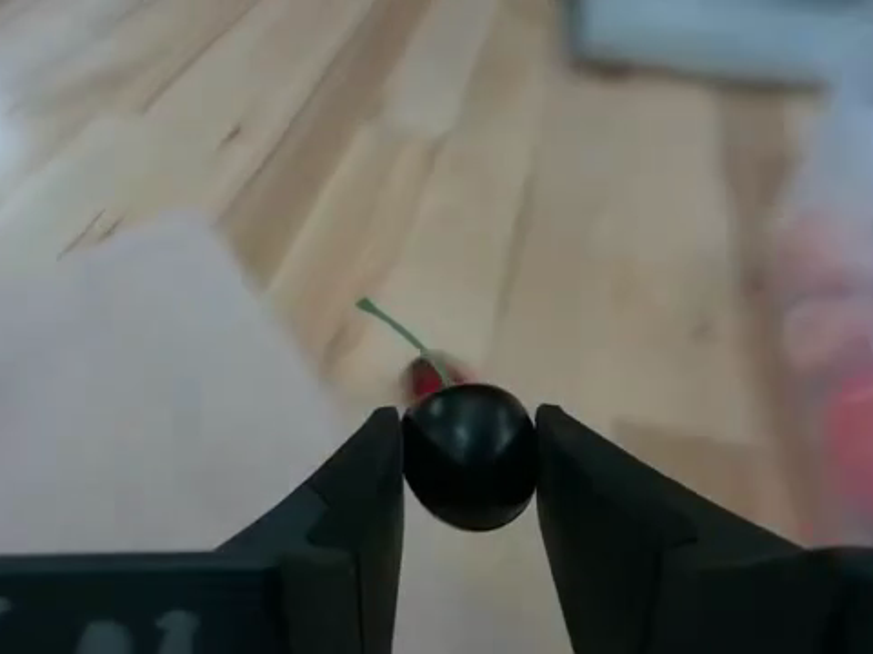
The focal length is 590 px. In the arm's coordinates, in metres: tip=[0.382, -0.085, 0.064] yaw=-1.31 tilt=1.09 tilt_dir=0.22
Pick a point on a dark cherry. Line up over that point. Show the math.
Dark cherry: pixel (464, 456)
Going straight down, the gripper lands at: (466, 434)
Error right in the image ≈ -0.003 m
Error up in the image ≈ -0.010 m
Image right, in the arm's axes = (cos(yaw), sin(yaw)) = (cos(-1.31), sin(-1.31)) = (0.258, -0.966)
Image up, in the arm's axes = (-sin(yaw), cos(yaw)) = (0.966, 0.258)
Move = error right * image right + error up * image up = -0.003 * (0.258, -0.966) + (-0.010) * (0.966, 0.258) = (-0.010, 0.000) m
Goal = tip + move = (0.382, -0.085) + (-0.010, 0.000) = (0.372, -0.085) m
Distance to move = sqrt((-0.010)^2 + 0.000^2) = 0.010 m
Lined up to begin with (within 0.02 m)? 0.010 < 0.02, so yes
